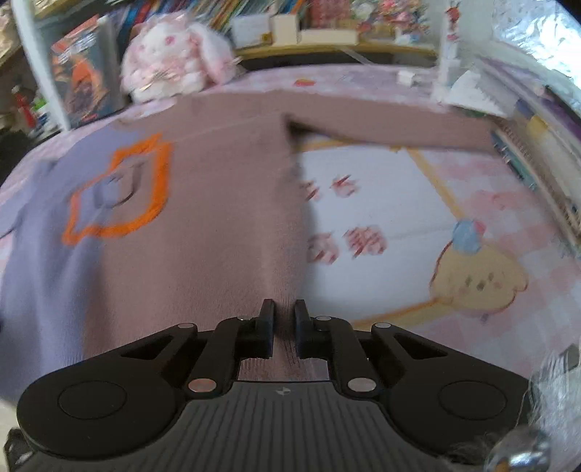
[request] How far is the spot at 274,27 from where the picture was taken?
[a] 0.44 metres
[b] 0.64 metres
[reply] [a]
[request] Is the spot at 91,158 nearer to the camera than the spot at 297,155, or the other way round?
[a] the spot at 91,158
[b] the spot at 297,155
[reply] [b]
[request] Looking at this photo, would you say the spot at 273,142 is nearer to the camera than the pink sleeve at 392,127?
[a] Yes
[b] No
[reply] [a]
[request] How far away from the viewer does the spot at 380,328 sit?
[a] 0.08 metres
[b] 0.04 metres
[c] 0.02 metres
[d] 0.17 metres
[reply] [a]
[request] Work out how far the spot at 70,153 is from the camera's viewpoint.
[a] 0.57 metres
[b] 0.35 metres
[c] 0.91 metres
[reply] [b]
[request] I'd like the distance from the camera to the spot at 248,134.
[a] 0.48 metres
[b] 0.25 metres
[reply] [b]
